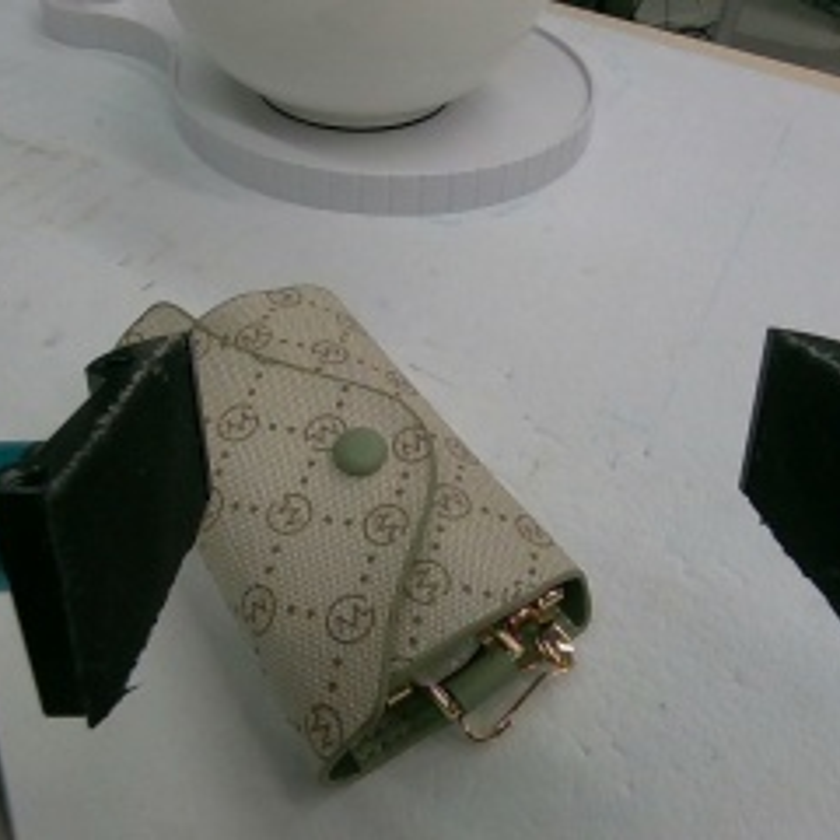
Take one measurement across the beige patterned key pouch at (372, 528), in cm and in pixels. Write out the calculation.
True span ~ 11.0 cm
Opposite edges: (247, 294), (483, 736)
Span in the image = sqrt((483 - 247)**2 + (736 - 294)**2) = 501 px
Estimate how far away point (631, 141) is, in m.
0.30
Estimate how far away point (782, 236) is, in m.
0.27
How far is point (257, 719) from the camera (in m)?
0.14
